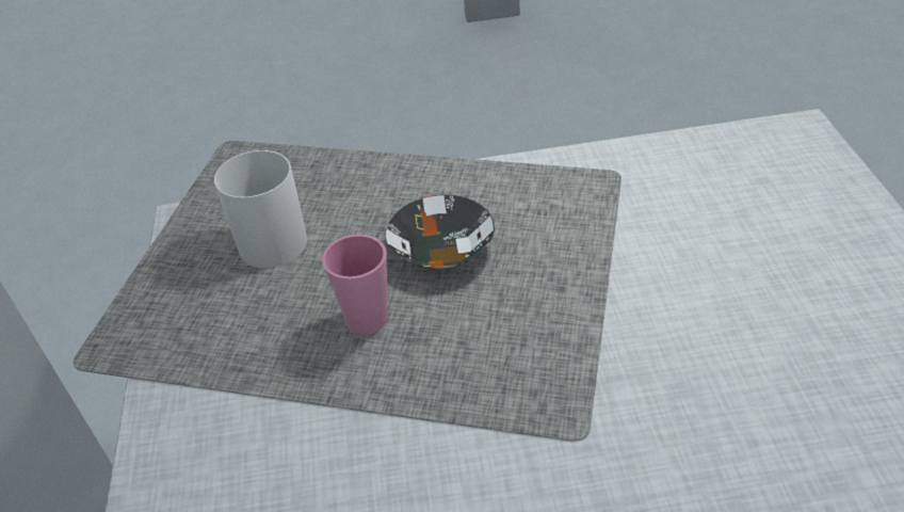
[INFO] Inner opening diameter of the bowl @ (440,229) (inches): 5
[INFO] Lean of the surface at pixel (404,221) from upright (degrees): 43
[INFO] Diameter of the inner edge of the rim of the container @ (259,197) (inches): 3
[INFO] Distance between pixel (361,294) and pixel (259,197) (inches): 7
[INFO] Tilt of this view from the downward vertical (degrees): 47
